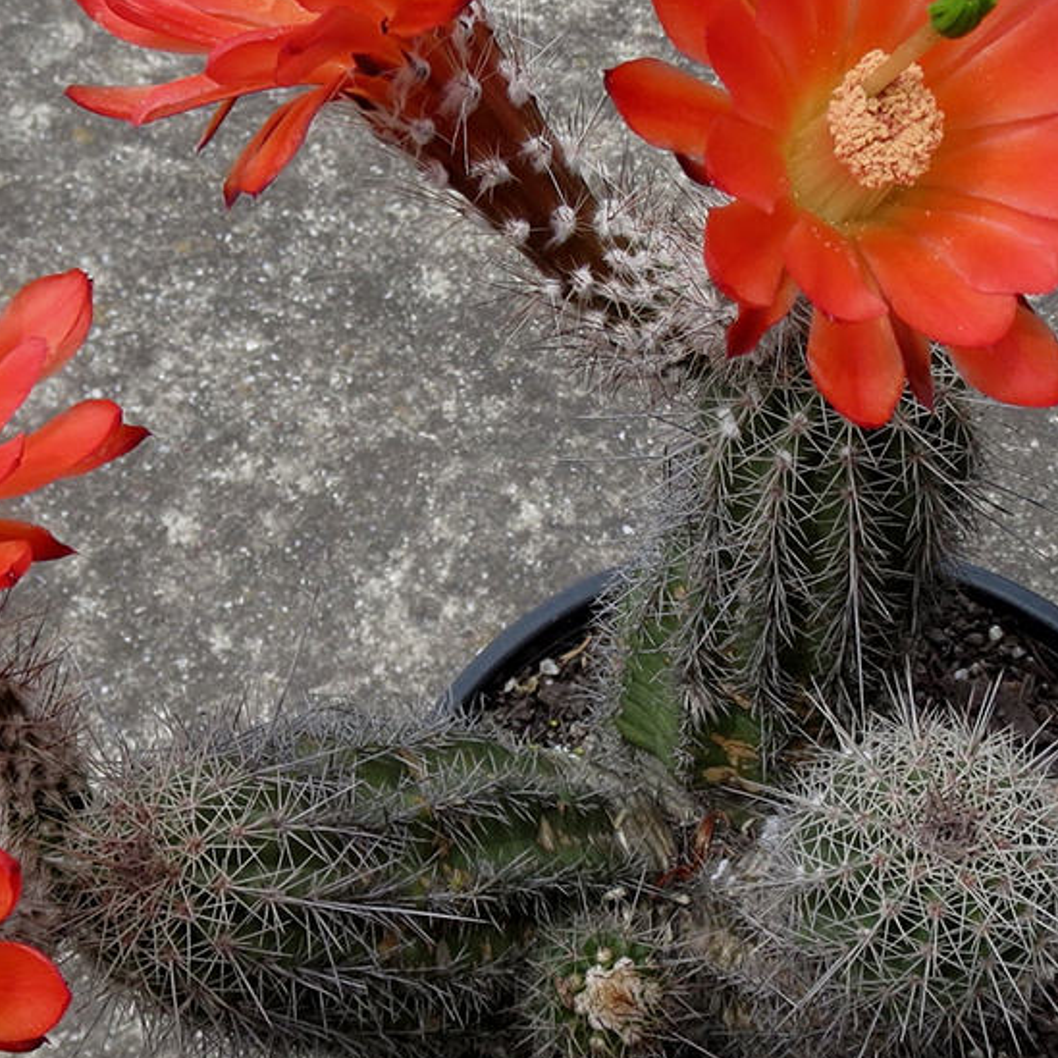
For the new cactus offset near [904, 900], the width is 1.7 inches.
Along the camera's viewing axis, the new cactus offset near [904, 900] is 13.0 inches out.
